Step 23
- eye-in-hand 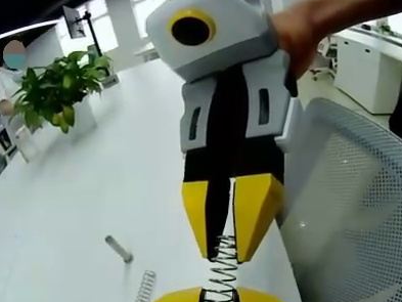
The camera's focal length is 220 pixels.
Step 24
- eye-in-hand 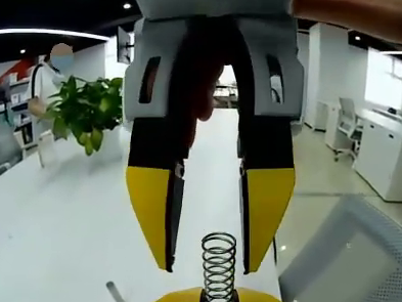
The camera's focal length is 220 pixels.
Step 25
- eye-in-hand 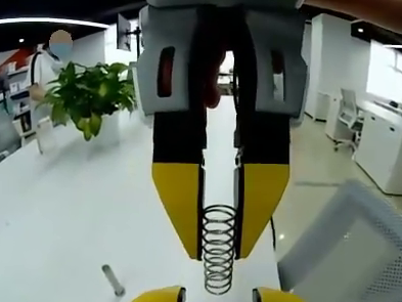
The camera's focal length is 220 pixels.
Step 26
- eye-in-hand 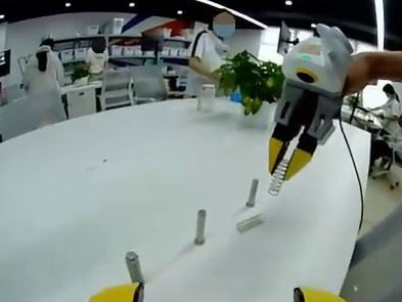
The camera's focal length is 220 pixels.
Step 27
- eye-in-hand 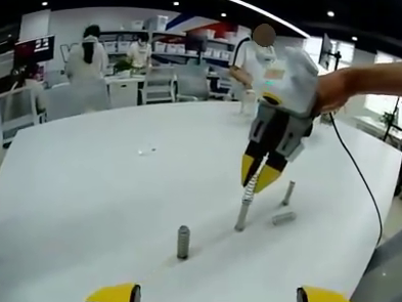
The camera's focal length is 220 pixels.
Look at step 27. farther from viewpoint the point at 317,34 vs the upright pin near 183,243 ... The point at 317,34
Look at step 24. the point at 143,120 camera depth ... 9.6 cm
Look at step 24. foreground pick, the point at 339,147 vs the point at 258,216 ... The point at 258,216
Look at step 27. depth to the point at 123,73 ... 340.5 cm
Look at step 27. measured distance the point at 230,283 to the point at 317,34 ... 688.8 cm
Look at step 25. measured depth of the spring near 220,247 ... 9.7 cm
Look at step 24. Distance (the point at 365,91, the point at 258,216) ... 587.5 cm
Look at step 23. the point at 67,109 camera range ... 62.3 cm
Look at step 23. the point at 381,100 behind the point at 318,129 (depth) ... 143.1 cm
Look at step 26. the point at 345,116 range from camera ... 282.0 cm
